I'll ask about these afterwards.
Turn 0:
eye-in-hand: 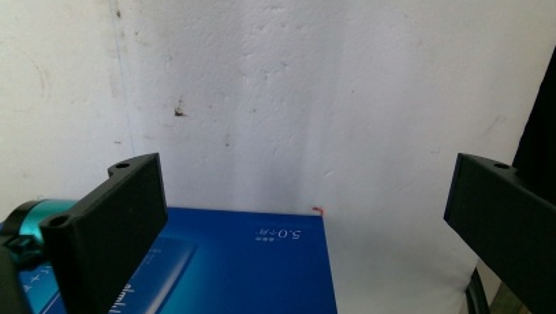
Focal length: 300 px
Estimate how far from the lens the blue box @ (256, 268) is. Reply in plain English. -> Along the camera's viewing axis, the blue box @ (256, 268) is 18.9cm out.
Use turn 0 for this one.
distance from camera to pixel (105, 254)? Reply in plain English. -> In camera coordinates, pixel (105, 254) has a depth of 7.1cm.
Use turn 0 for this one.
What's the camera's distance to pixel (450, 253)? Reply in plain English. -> The estimated depth of pixel (450, 253) from the camera is 25.6cm.
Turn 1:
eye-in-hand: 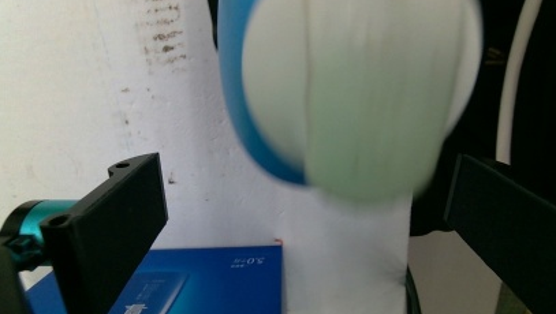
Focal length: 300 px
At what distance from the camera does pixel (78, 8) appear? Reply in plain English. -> Measured from the camera, pixel (78, 8) is 27.8cm away.
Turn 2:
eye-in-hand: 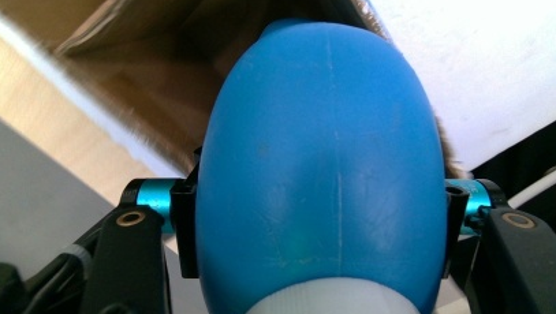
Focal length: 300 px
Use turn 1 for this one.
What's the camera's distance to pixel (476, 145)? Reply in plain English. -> In camera coordinates, pixel (476, 145) has a depth of 35.6cm.
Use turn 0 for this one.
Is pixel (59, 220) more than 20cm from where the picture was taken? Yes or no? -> no
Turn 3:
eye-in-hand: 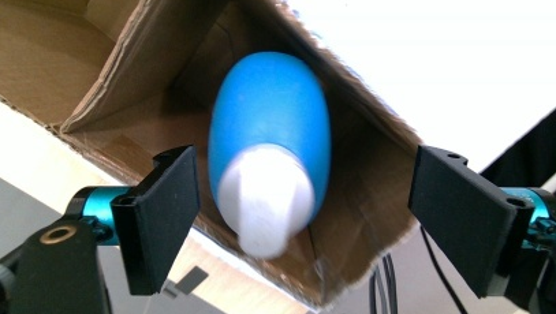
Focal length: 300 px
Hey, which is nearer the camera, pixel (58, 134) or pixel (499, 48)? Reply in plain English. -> From the camera's viewpoint, the closer of pixel (58, 134) and pixel (499, 48) is pixel (58, 134).
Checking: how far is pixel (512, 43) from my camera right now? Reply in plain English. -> From where the picture was taken, pixel (512, 43) is about 27.0cm away.
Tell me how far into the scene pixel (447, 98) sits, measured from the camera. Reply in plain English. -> From the lens, pixel (447, 98) is about 28.5cm away.
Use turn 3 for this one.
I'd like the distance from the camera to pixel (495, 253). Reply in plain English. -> By my estimate, pixel (495, 253) is 6.9cm from the camera.
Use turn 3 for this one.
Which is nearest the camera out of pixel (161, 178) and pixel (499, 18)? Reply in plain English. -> Looking at pixel (161, 178) and pixel (499, 18), the camera sits closer to pixel (161, 178).
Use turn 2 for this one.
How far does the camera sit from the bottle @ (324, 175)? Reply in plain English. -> Measured from the camera, the bottle @ (324, 175) is 6.4cm away.
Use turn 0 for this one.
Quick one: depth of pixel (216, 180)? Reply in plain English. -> Measured from the camera, pixel (216, 180) is 24.0cm away.
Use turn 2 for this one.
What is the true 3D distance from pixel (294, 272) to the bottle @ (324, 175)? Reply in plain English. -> The distance separating pixel (294, 272) and the bottle @ (324, 175) is roughly 2.1cm.
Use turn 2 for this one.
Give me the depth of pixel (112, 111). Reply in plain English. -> In camera coordinates, pixel (112, 111) has a depth of 11.8cm.
